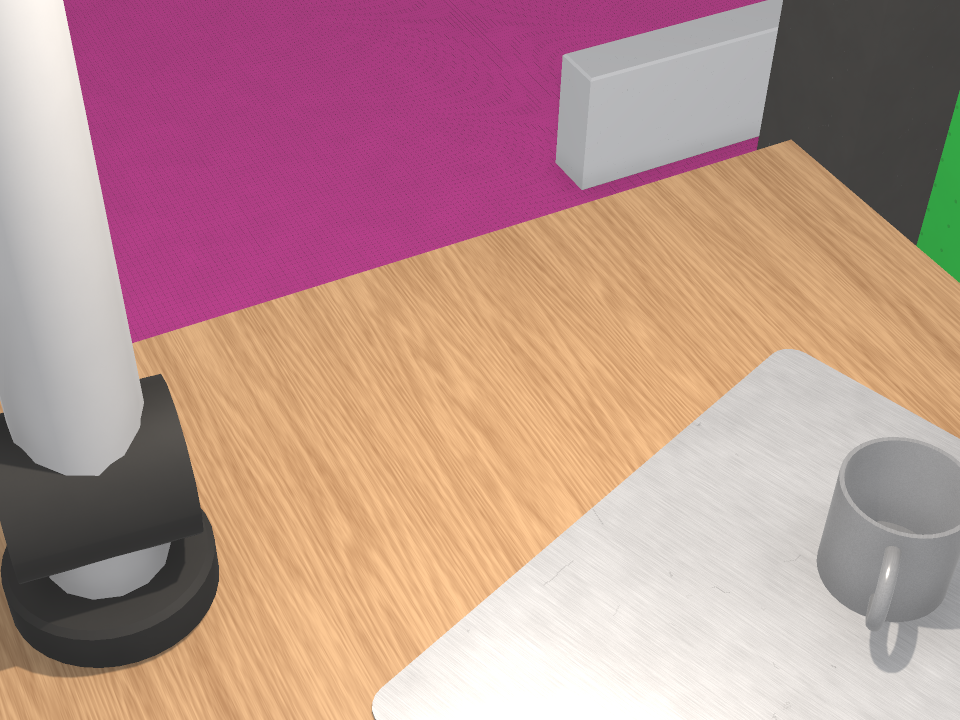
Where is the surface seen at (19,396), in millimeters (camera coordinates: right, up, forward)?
(-242, -19, 784)

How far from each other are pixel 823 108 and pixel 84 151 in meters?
1.408

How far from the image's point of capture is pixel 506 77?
9.119 feet

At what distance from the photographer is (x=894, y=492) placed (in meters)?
0.955

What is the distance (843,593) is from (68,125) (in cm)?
53.7

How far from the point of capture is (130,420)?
820 mm

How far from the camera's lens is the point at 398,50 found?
284.2 cm

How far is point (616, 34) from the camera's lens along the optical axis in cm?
290.2

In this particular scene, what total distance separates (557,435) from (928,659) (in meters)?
0.286

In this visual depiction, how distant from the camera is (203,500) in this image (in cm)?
98.4

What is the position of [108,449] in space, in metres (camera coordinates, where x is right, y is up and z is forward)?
(-0.203, -0.049, 0.813)

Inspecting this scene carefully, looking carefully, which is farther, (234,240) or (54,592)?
(234,240)

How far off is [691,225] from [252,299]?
1.203 metres

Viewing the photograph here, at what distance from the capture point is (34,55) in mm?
680

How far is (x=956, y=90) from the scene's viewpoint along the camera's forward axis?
1.953 metres

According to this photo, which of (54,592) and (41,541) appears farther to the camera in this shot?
(54,592)

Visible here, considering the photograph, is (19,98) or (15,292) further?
(15,292)

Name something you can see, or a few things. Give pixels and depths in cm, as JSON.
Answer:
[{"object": "mug", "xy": [882, 554], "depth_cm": 88.3}]
